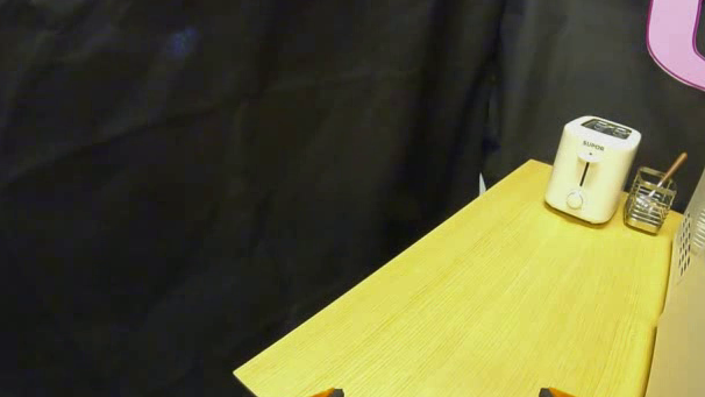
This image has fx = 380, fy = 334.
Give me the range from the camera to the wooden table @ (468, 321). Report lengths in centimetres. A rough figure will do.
34 centimetres
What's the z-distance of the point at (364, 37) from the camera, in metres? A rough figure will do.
0.46 metres
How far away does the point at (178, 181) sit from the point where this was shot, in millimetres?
365 millimetres
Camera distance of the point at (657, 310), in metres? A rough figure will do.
0.32 metres
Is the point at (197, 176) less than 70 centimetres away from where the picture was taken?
Yep
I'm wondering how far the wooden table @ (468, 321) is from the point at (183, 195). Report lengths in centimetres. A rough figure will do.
33 centimetres
